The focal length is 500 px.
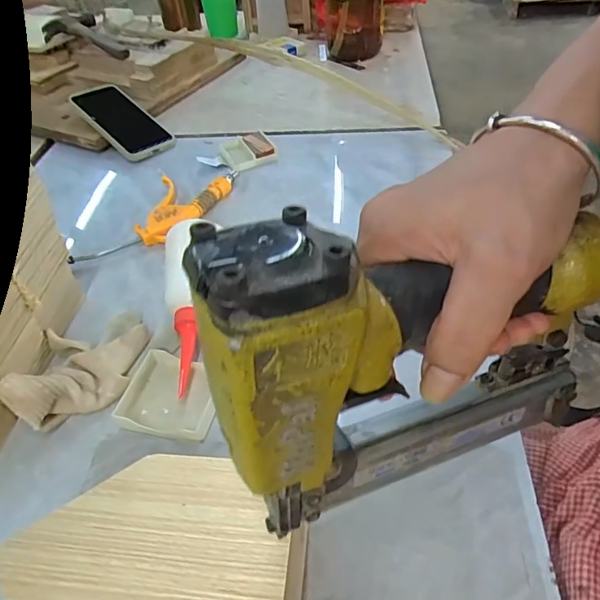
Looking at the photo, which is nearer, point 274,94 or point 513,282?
point 513,282

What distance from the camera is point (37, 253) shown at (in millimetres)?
441

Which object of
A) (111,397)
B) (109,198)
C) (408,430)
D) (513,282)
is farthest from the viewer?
(109,198)

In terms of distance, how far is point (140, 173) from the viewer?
2.256ft

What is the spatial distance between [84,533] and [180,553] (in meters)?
0.054

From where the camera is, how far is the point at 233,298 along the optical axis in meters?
0.134

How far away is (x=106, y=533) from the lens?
256mm

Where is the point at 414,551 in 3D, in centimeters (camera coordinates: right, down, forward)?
(7.2, 15.8, 31.1)

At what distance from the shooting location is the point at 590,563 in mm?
302

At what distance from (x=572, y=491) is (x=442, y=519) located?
0.338 ft

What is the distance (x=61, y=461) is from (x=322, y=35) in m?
0.972

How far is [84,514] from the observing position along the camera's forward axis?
0.263 meters

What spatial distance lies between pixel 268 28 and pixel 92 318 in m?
0.739

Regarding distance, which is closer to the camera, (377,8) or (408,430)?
(408,430)

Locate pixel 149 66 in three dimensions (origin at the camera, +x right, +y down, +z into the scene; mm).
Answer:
(-240, -372, 790)

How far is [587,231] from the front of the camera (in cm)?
19.7

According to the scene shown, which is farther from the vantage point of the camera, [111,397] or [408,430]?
[111,397]

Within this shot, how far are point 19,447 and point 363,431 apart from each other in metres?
0.313

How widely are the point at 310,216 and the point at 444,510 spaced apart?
1.207ft

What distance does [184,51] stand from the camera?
85.2cm

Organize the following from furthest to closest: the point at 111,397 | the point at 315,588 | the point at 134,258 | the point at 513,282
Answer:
the point at 134,258
the point at 111,397
the point at 315,588
the point at 513,282

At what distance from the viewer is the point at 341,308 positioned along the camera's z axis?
0.484 ft

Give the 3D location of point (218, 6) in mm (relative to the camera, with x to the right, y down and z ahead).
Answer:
(-169, -606, 1025)
